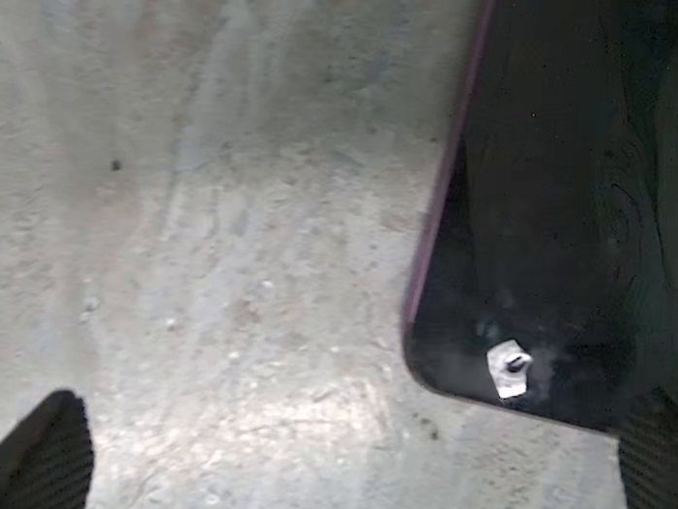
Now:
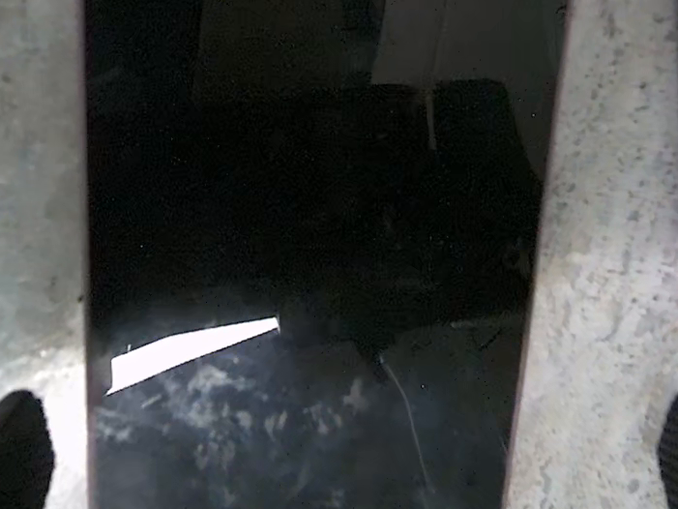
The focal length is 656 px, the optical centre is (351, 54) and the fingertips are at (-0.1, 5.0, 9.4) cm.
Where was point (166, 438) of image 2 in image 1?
[481, 241]
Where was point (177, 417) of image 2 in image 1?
[493, 226]
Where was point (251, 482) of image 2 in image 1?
[527, 293]
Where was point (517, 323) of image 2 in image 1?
out of view
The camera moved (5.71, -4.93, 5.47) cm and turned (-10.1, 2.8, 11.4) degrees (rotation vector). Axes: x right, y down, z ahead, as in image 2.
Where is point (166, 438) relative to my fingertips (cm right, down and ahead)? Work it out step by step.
In image 1: (481, 241)
Lens distortion: small
Without the rotation = (481, 241) rotated by (10.1, -2.8, -11.4) degrees = (466, 96)
Parallax in y = 96 - 438 = -342 px
Pixels from centre = 96 - 54 = 42 px
Depth = (focal length * move down - pixels from centre * move ahead) / parallax = (656 * (-4.93) - 42 * 5.47) / (-342) = (-3234.08 - 229.74) / (-342) = -3463.82 / (-342) = 10.1 cm
Right of the camera ~ -2.9 cm
Down from the camera ~ 5.6 cm
Offset = (right, down, depth) - fingertips = (-2.9, 5.6, 10.1) - (-0.1, 5.0, 9.4) = (-2.8, 0.6, 0.7) cm
Is that point where the fingertips would close? maybe
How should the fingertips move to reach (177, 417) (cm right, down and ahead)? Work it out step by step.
In image 1: (493, 226)
Lens distortion: small
Without the rotation = (493, 226) rotated by (10.1, -2.8, -11.4) degrees = (475, 79)
Parallax in y = 79 - 417 = -338 px
Pixels from centre = 79 - 54 = 25 px
Depth = (focal length * move down - pixels from centre * move ahead) / parallax = (656 * (-4.93) - 25 * 5.47) / (-338) = (-3234.08 - 136.75) / (-338) = -3370.83 / (-338) = 10.0 cm
Right of the camera ~ -2.7 cm
Down from the camera ~ 5.2 cm
Offset = (right, down, depth) - fingertips = (-2.7, 5.2, 10.0) - (-0.1, 5.0, 9.4) = (-2.6, 0.2, 0.6) cm
Is that point where the fingertips would close? maybe
